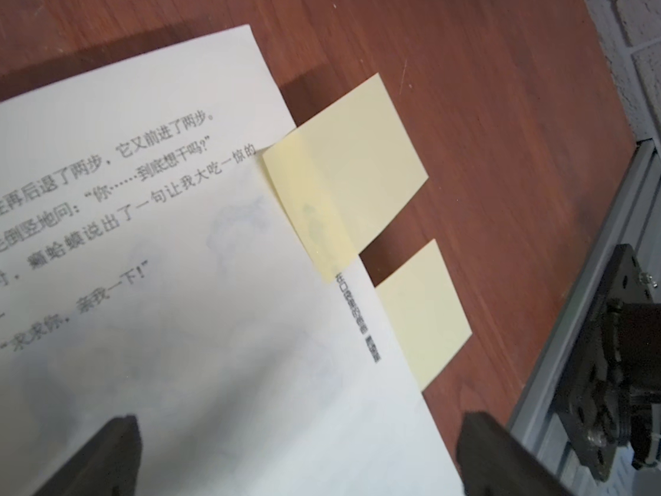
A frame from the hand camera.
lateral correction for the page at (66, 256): 7.1 centimeters to the left.
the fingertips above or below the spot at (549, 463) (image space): Above.
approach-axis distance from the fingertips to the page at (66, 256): 3.5 centimeters.
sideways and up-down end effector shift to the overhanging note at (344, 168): 1.7 centimeters to the right and 2.3 centimeters up.
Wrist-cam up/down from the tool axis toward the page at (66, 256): Up.
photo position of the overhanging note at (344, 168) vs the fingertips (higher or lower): Higher.
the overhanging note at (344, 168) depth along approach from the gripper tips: 9.2 centimeters.
